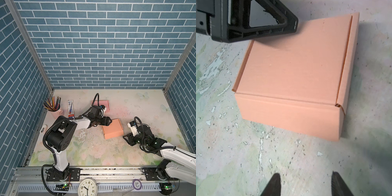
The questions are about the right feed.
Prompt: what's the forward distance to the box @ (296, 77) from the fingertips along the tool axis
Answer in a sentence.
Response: The approach-axis offset between the TCP and the box @ (296, 77) is 8.5 centimeters.

